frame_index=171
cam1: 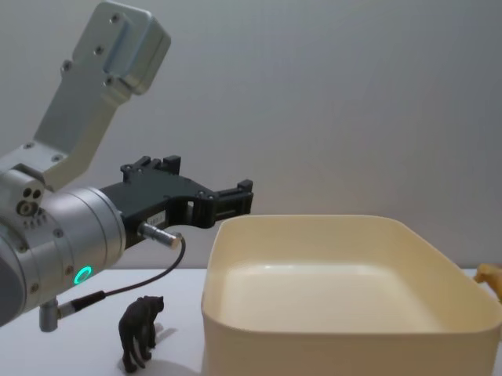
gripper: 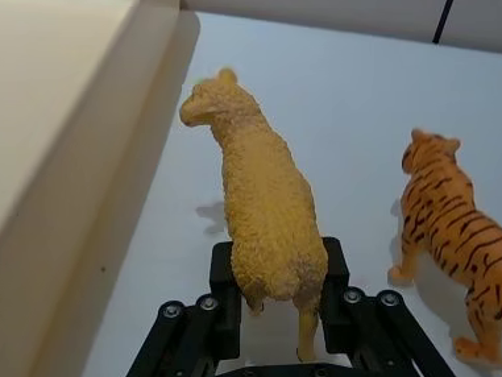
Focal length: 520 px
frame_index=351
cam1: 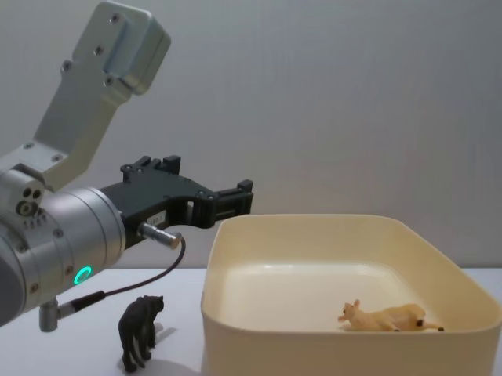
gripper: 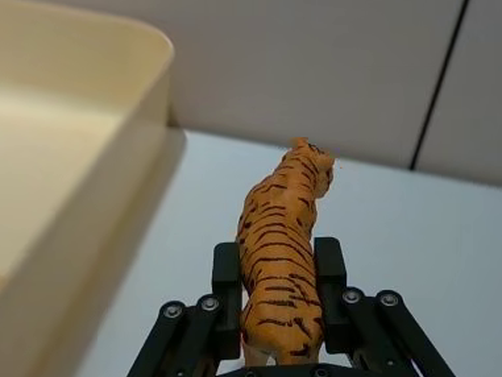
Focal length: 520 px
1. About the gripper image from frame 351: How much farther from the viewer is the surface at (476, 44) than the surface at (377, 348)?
approximately 18.0 centimetres
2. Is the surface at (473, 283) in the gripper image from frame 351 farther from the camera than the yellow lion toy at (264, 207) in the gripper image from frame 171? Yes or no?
yes
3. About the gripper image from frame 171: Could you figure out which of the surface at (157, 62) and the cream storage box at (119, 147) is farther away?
the surface at (157, 62)
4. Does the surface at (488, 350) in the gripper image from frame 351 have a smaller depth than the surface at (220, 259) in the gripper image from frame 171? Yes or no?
no
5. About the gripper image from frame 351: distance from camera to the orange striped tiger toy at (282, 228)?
approximately 16.4 centimetres
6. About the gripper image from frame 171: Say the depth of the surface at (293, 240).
approximately 15.6 centimetres
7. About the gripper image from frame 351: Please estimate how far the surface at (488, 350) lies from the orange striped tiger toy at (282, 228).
approximately 17.1 centimetres
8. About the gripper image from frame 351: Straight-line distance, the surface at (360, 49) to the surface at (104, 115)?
approximately 19.1 centimetres
